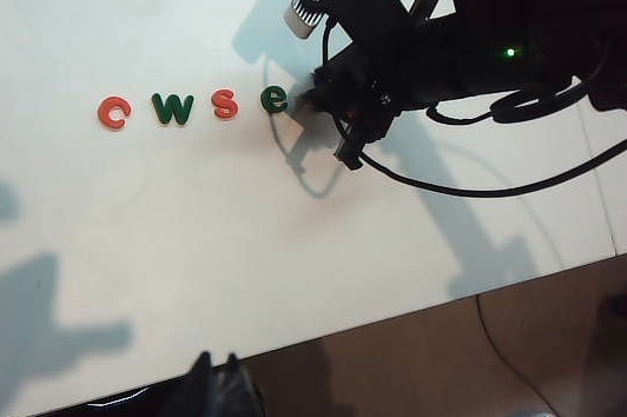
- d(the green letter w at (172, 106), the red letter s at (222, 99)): 4 centimeters
